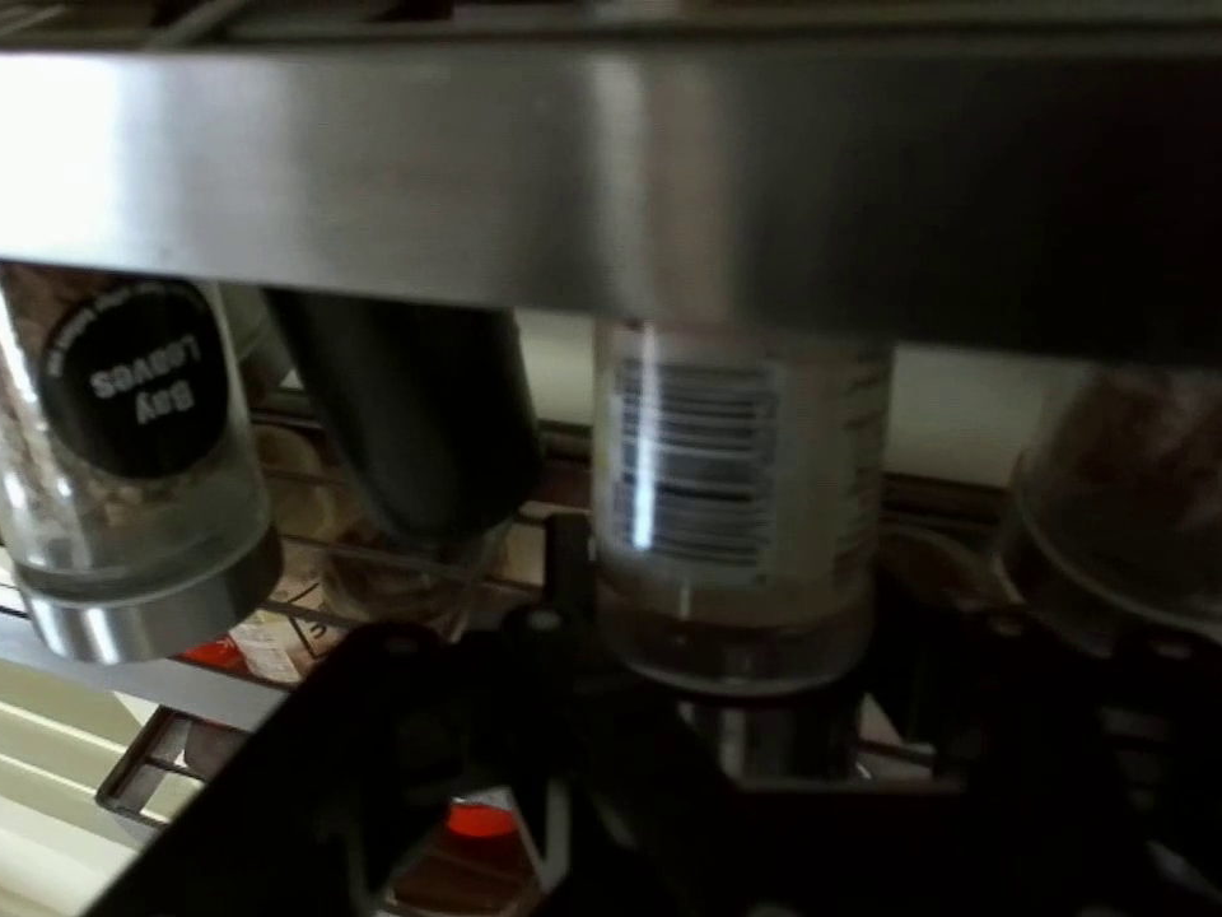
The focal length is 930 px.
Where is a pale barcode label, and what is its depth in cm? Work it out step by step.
Position in the image: (693, 412)
Edges: (610, 466), (774, 473)
Size in pixels = sqrt((774 - 610)^2 + (473 - 466)^2) = 164 px
True size: about 2.2 cm
Depth = focal length * true size / size in pixels = 930 * 2.2 / 164 = 12.5 cm
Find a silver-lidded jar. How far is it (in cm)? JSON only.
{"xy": [82, 354], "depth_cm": 13.0}
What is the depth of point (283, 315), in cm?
14.5
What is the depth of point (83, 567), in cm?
14.8
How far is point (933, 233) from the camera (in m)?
0.070
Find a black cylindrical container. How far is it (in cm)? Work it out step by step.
Position in the image: (410, 367)
Edges: (323, 422), (527, 383)
Size in pixels = sqrt((527 - 323)^2 + (422 - 383)^2) = 208 px
True size: about 3.6 cm
Depth = focal length * true size / size in pixels = 930 * 3.6 / 208 = 16.1 cm
